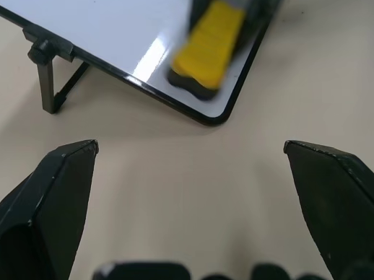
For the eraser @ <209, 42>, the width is three centimetres.
